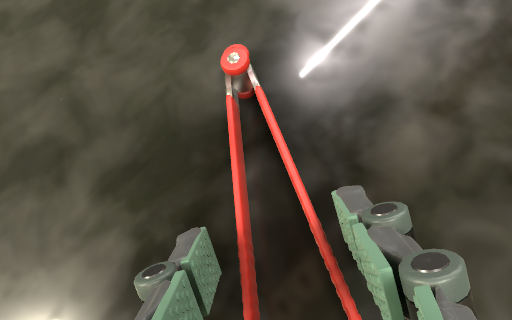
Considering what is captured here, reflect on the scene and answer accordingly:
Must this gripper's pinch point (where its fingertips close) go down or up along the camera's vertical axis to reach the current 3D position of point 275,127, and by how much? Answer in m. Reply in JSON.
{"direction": "up", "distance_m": 0.054}

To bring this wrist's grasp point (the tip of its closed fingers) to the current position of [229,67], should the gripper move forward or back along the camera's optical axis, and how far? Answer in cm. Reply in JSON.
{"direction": "forward", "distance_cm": 5.7}

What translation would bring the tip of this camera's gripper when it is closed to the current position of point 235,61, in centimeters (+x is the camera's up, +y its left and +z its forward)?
(9.1, 1.9, 5.8)

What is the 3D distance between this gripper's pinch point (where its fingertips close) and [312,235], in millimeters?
46

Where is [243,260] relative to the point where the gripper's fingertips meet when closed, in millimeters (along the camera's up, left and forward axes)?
(-7, 13, 18)

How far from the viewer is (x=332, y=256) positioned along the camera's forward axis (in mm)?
177

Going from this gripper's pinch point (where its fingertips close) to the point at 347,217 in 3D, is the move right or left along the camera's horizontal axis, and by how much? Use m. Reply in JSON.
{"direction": "right", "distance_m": 0.025}

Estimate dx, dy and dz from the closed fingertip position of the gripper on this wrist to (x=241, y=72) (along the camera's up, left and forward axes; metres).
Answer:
(0.085, 0.016, 0.059)

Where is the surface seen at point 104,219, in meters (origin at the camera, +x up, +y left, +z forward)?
(-0.034, 0.086, 0.235)

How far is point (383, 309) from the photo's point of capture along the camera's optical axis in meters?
0.118

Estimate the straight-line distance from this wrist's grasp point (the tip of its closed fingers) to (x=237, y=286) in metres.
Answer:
0.049

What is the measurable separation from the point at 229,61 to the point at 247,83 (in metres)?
0.018

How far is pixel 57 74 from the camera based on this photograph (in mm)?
289

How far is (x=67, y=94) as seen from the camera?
0.280 metres

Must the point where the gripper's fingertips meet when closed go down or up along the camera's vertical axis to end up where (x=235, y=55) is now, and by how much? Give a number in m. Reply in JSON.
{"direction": "up", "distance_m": 0.095}

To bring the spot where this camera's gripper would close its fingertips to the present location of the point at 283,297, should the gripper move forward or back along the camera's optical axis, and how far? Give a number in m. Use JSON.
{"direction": "forward", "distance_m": 0.032}

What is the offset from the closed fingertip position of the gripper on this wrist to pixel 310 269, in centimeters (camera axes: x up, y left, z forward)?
(-1.6, -1.9, 3.4)

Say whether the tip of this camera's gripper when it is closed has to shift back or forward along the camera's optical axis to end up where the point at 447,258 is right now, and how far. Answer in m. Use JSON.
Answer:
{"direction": "back", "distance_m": 0.063}

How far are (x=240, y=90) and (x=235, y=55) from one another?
2.3cm
